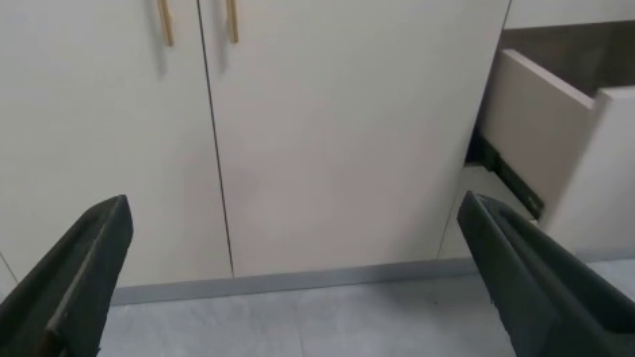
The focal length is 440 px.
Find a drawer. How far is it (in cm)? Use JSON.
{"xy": [632, 144], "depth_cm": 49.8}
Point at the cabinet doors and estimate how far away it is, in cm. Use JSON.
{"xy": [349, 116], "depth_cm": 66.9}
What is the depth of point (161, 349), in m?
0.874
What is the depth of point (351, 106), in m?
0.657
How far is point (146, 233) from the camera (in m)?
0.778
